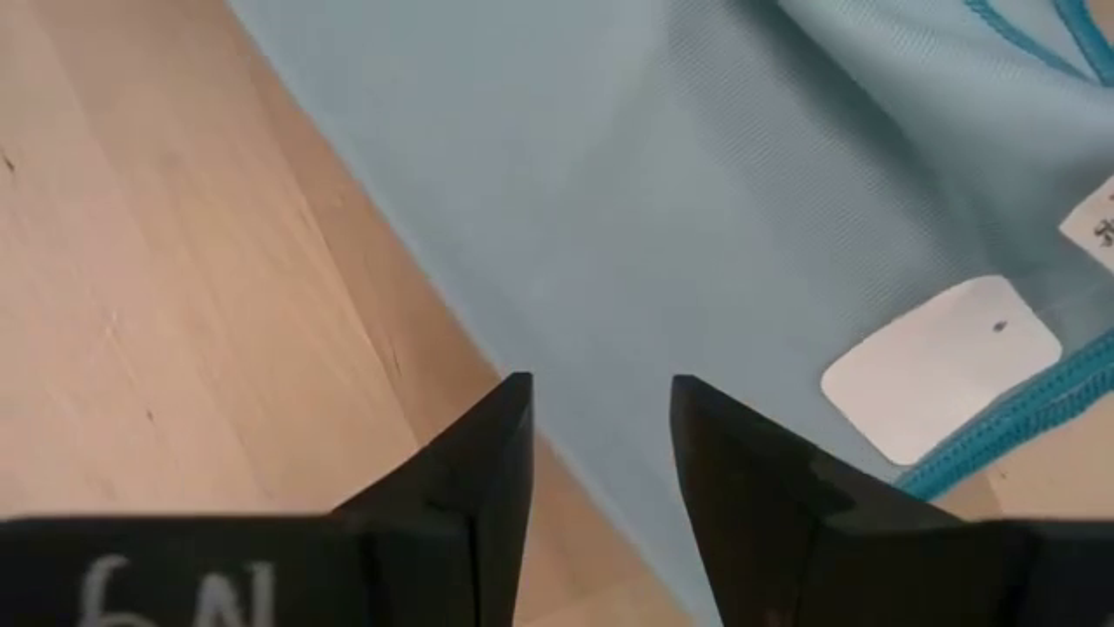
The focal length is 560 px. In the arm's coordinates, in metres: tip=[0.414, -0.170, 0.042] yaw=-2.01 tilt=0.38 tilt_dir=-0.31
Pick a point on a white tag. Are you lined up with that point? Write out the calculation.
White tag: pixel (940, 368)
Going straight down, the gripper lands at: (603, 384)
Error right in the image ≈ 0.091 m
Error up in the image ≈ 0.005 m
Image right, in the arm's axes = (cos(yaw), sin(yaw)) = (cos(-2.01), sin(-2.01)) = (-0.425, -0.905)
Image up, in the arm's axes = (-sin(yaw), cos(yaw)) = (0.905, -0.425)
Move = error right × image right + error up × image up = 0.091 × (-0.425, -0.905) + 0.005 × (0.905, -0.425) = (-0.034, -0.084) m
Goal = tip + move = (0.414, -0.170) + (-0.034, -0.084) = (0.380, -0.254) m
Distance to move = √((-0.034)² + (-0.084)²) = 0.091 m
Lined up (within 0.02 m)? 0.091 ≥ 0.02, so no
